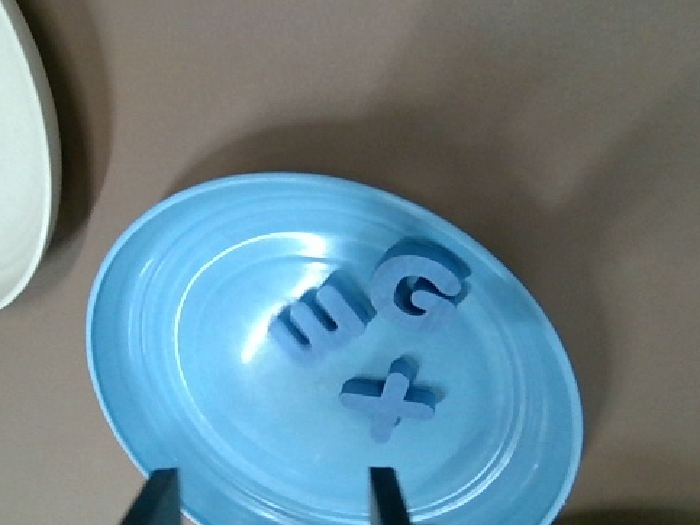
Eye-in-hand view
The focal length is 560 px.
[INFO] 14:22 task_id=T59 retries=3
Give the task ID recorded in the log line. T59
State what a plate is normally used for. A plate is normally used for serving or holding food.
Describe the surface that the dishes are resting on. A plain brown surface
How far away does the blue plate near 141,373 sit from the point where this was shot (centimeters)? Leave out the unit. 25.0
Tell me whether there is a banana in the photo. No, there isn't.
